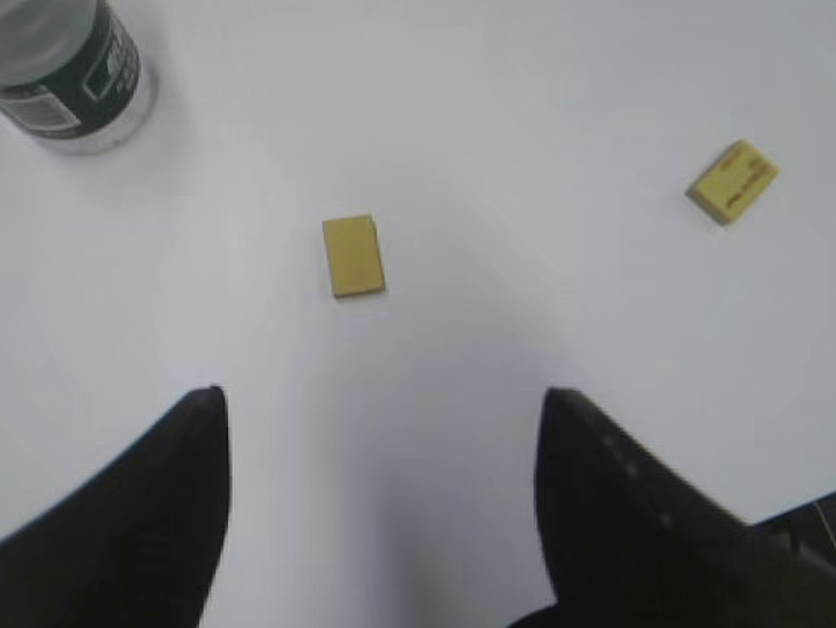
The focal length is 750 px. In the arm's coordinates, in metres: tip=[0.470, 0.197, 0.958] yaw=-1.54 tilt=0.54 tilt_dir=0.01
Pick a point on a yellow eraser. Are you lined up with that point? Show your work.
Yellow eraser: at (741, 174)
Spot straight below the gripper: (364, 401)
Offset right in the image ≈ 0.157 m
Offset up in the image ≈ 0.096 m
Image right, in the arm's axes = (cos(yaw), sin(yaw)) = (cos(-1.54), sin(-1.54)) = (0.031, -1.000)
Image up, in the arm's axes = (-sin(yaw), cos(yaw)) = (1.000, 0.031)
Move = offset right × image right + offset up × image up = 0.157 × (0.031, -1.000) + 0.096 × (1.000, 0.031) = (0.101, -0.154) m
Target = tip + move = (0.470, 0.197) + (0.101, -0.154) = (0.571, 0.043) m
Length of the move = √(0.101² + (-0.154)²) = 0.184 m
Lined up (within 0.02 m)? 0.184 ≥ 0.02, so no
